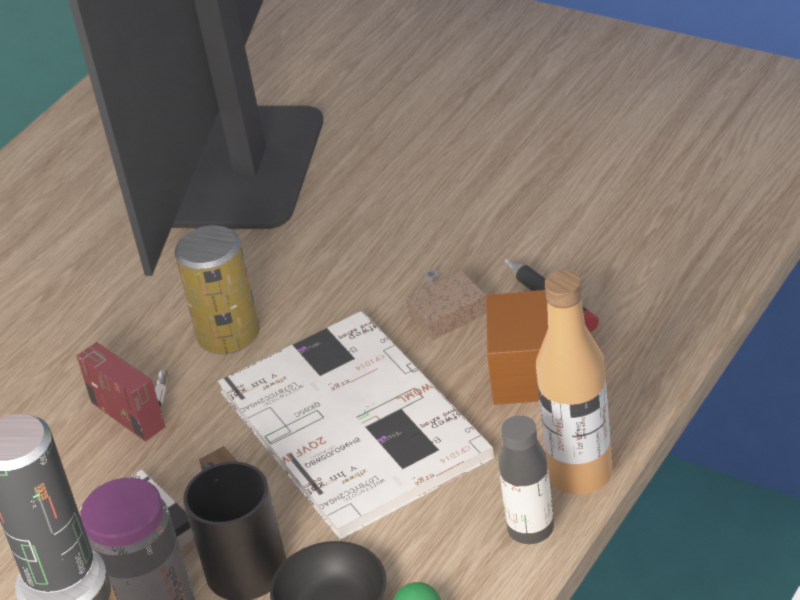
So how far away from us is the book seen at x=354, y=423 in this picture? Tell me briefly. -> The depth is 6.1 feet.
So how far away from us is the bottle seen at x=525, y=482 in this picture? Tell me briefly. -> The depth is 5.5 feet.
So how far away from us is the surface at x=791, y=11 in this picture? Tell me briefly. -> The depth is 7.2 feet.
So how far away from us is the box seen at x=121, y=391 in this picture? Tell me briefly. -> The depth is 6.1 feet.
